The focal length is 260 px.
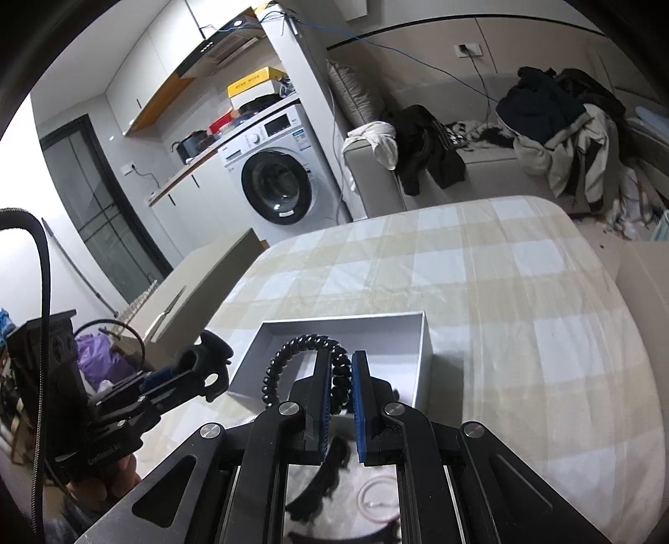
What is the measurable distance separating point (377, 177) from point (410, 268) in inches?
31.29

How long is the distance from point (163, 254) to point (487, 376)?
2.642m

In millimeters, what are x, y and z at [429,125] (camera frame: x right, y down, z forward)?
(426, -808, 1020)

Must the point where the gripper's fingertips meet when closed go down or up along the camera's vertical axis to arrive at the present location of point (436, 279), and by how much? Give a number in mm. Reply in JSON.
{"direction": "up", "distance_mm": 51}

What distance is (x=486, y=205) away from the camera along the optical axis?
417 mm

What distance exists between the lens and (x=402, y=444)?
6.6cm

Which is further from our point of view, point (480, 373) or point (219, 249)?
point (219, 249)

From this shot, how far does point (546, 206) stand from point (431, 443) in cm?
49.0

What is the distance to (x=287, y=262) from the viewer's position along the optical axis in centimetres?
54.0

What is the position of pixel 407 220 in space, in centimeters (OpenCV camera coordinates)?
(12.7, -13.8, 48.2)

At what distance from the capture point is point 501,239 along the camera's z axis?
1.092ft

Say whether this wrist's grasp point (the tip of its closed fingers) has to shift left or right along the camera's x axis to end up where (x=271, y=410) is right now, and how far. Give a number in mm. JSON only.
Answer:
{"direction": "left", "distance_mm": 25}

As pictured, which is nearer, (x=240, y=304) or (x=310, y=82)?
(x=240, y=304)

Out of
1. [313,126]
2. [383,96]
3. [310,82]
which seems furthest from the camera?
[383,96]

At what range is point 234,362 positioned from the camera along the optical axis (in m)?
0.356

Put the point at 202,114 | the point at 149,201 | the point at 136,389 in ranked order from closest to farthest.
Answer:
the point at 136,389, the point at 202,114, the point at 149,201

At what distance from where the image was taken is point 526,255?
11.38 inches

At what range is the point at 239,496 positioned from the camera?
0.042m

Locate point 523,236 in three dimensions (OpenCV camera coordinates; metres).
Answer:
(0.277, -0.082, 0.317)

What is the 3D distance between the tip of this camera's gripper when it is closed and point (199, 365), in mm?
114

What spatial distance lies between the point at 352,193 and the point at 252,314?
109.4 cm

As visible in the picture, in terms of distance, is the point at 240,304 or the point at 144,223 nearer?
the point at 240,304

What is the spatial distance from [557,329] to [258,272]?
0.557m

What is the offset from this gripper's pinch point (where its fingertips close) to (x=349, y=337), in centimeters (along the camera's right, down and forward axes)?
(0.6, 1.1, 13.3)

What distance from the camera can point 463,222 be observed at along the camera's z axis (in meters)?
0.402

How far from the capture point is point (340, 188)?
4.476 ft

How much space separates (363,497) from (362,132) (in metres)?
1.199
